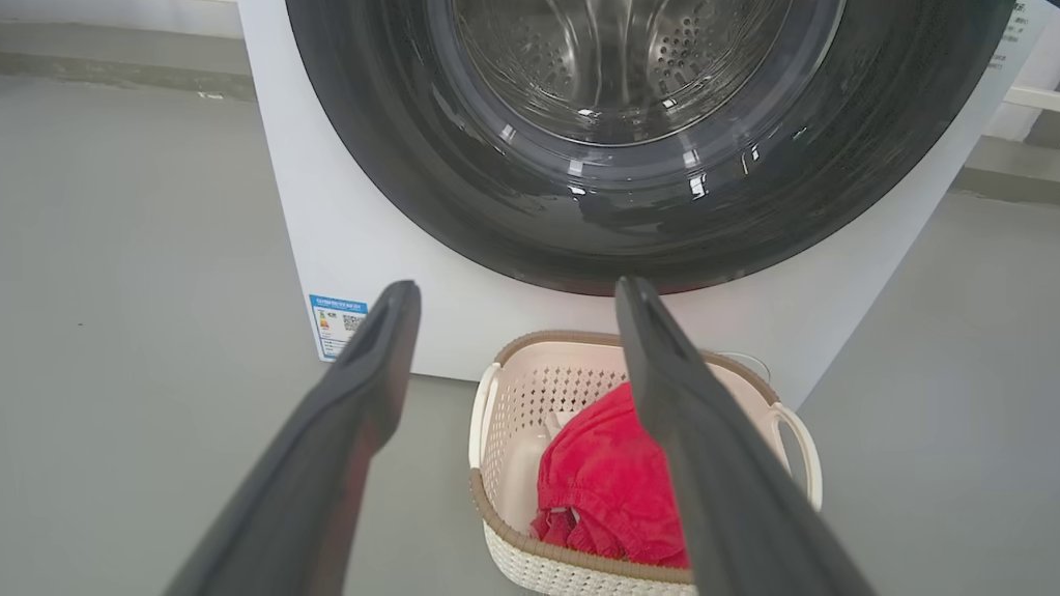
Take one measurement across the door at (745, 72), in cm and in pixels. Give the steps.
True size ≈ 49.5 cm
Endpoints: (307, 72), (982, 72)
Size in pixels = 982 - 307 = 675 px
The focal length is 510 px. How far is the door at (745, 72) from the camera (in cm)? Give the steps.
Distance = focal length × true size / size in pixels = 510 × 49.5 / 675 = 37.4 cm
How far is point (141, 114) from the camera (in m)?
1.273
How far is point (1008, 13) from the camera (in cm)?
30.9
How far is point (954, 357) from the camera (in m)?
0.813
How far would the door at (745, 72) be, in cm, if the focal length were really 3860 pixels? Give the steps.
Distance = focal length × true size / size in pixels = 3860 × 49.5 / 675 = 283.1 cm
